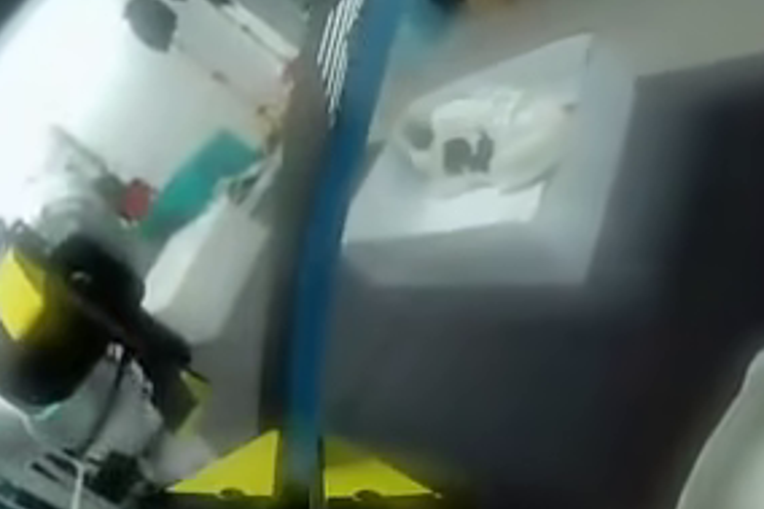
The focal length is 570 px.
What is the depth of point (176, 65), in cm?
464.1
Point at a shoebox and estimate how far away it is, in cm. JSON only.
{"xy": [418, 235], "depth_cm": 61.2}
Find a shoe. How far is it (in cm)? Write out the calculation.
Position in the image: (496, 138)
Edges: (482, 93), (487, 187)
Size in the image = √((487 - 482)² + (187 - 93)²) = 94 px
True size ≈ 12.4 cm
Distance = focal length × true size / size in the image = 570 × 12.4 / 94 = 75.2 cm
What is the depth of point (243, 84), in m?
4.86
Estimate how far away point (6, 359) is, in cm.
30.2
